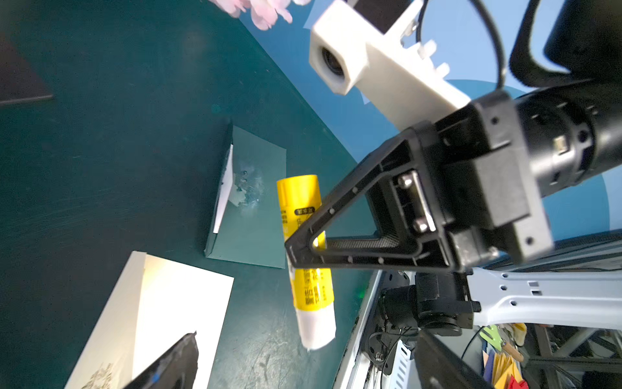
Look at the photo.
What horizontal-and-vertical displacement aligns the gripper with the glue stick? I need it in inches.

0.2in to the left, then 1.5in up.

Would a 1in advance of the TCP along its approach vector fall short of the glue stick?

Yep.

